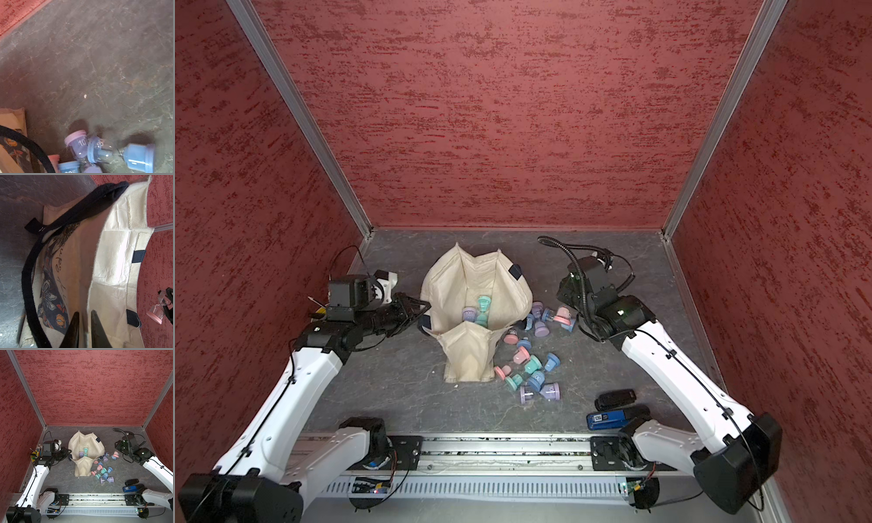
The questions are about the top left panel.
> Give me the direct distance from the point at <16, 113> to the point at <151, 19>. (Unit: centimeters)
Looks like 33.3 cm.
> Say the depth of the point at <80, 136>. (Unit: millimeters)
316 mm, roughly.
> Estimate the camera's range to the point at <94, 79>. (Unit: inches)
That's 14.8 in.
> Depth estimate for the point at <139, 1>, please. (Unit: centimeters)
Close to 38.5 cm.
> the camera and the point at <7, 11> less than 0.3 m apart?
No.
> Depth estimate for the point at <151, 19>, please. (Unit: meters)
Roughly 0.364 m.
